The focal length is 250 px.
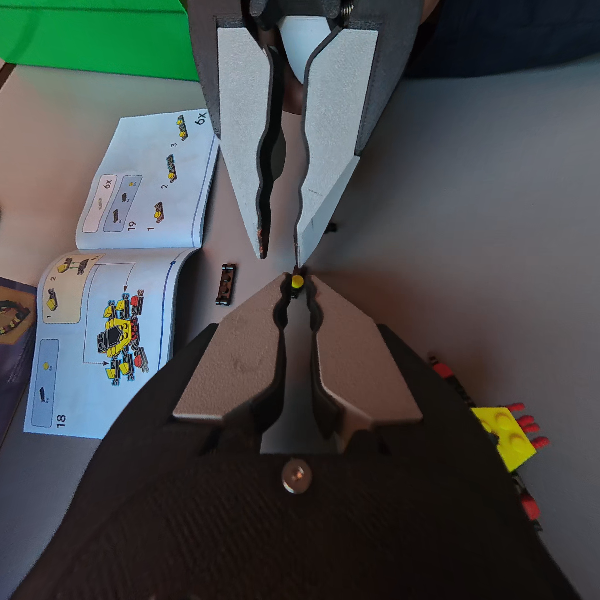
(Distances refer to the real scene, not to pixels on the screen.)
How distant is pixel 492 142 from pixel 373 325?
0.175m

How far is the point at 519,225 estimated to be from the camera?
0.154m

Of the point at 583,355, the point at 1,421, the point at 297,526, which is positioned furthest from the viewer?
the point at 1,421

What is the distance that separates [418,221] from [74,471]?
0.262 metres

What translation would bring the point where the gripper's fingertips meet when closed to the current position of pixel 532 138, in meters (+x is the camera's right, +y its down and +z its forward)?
(0.156, -0.093, 0.016)

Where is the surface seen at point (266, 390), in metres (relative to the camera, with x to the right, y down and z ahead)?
(-0.009, 0.025, 0.071)

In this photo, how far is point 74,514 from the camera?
48 millimetres

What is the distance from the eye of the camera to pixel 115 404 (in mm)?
151

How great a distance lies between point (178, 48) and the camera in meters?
0.205

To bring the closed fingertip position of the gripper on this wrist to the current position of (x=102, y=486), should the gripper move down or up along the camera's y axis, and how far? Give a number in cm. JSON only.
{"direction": "down", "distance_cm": 5.3}

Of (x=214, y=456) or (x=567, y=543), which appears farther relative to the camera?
(x=567, y=543)

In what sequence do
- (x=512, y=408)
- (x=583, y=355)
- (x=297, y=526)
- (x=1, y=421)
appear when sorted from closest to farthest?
(x=297, y=526) < (x=512, y=408) < (x=583, y=355) < (x=1, y=421)

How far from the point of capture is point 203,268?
0.177m

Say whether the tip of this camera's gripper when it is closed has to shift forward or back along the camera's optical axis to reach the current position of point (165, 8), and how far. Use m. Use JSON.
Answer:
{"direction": "forward", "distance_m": 0.025}

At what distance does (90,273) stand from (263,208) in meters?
0.126

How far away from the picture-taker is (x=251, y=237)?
0.146 meters

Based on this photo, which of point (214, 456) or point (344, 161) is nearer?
point (214, 456)

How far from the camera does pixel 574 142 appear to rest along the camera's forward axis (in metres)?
0.163

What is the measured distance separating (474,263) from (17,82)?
480 millimetres

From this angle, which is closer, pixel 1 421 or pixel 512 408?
pixel 512 408

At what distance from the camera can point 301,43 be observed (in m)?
0.116

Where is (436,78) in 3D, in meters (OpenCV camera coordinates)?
(0.105, -0.170, 0.194)

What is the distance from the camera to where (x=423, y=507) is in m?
0.046

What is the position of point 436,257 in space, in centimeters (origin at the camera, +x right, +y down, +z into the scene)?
(8.4, -2.6, 15.6)

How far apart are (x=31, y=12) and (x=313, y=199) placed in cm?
31.7

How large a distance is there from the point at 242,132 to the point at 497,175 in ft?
0.533

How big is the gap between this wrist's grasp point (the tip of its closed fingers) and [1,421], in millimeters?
210
